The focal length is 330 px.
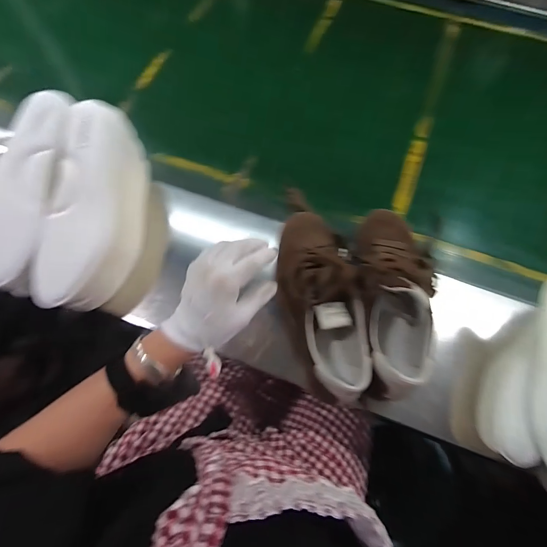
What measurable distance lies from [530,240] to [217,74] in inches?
29.94

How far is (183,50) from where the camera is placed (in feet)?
2.48

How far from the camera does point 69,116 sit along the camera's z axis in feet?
1.42

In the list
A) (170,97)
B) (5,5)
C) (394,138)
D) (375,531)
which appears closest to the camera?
(375,531)

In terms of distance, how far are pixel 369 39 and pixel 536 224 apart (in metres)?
0.53

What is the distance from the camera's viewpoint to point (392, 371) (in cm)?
38.4

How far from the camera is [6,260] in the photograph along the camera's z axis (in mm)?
423

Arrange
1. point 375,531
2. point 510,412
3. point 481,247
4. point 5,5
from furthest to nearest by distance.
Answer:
1. point 5,5
2. point 481,247
3. point 510,412
4. point 375,531

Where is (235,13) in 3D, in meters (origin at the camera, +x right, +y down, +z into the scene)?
(-0.090, -0.613, 0.766)

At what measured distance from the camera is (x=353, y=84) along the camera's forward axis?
754 millimetres

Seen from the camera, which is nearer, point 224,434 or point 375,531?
point 375,531

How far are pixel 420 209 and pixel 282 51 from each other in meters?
0.51

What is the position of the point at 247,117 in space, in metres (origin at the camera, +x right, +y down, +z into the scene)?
(-0.067, -0.405, 0.843)

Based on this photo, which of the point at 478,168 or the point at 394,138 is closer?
the point at 478,168

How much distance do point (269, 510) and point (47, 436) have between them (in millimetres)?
199

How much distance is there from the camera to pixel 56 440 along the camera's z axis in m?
0.28

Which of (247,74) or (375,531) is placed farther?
(247,74)

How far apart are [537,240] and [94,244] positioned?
712 millimetres

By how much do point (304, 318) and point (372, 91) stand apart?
60.3 cm

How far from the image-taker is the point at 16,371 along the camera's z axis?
0.97 meters

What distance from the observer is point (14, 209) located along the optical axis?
0.43 m

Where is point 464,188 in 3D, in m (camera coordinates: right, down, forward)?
(0.355, -0.158, 0.603)

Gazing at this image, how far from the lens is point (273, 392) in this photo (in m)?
0.57
